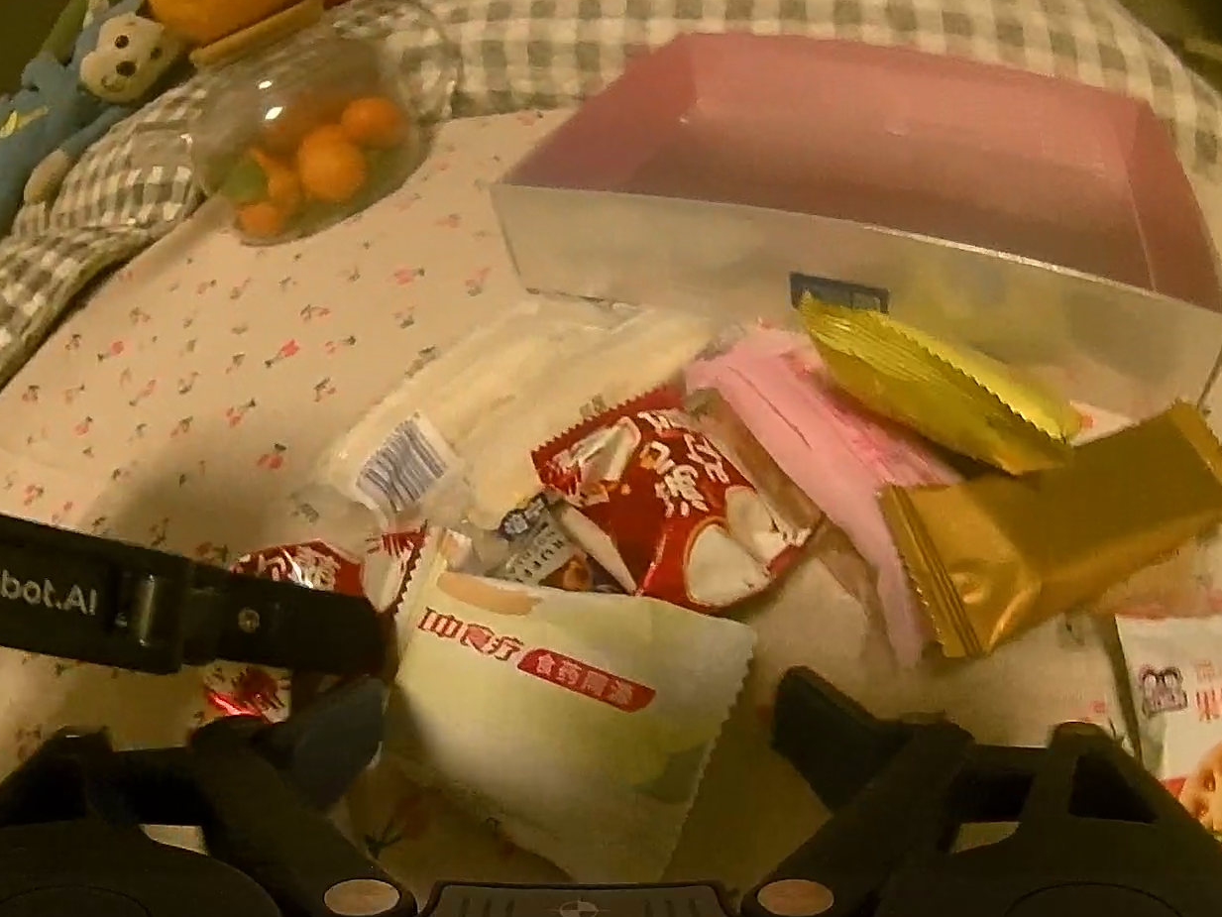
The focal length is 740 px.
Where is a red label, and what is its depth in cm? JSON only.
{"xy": [586, 679], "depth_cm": 14.7}
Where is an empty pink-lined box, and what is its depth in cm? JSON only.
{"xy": [876, 156], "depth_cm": 31.2}
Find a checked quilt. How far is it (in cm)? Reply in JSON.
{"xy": [678, 8], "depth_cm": 36.4}
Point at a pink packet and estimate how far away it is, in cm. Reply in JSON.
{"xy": [817, 435], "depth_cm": 17.4}
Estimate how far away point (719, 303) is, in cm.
24.7
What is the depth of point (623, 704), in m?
0.143
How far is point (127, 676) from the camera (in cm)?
21.0
